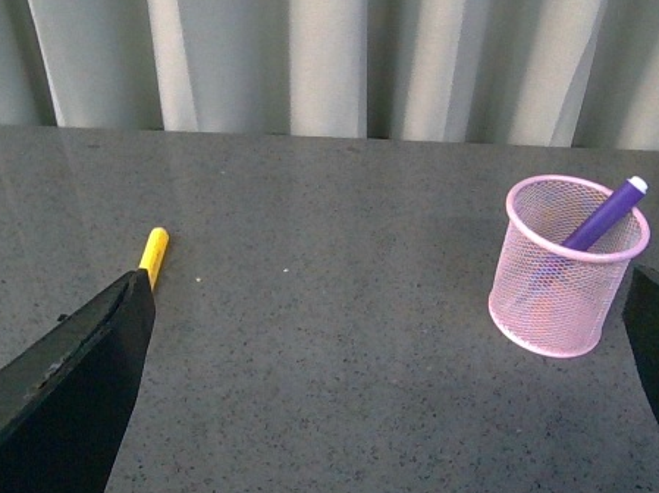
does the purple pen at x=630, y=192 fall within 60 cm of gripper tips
Yes

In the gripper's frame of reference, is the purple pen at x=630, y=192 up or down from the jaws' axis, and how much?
13.5 cm down

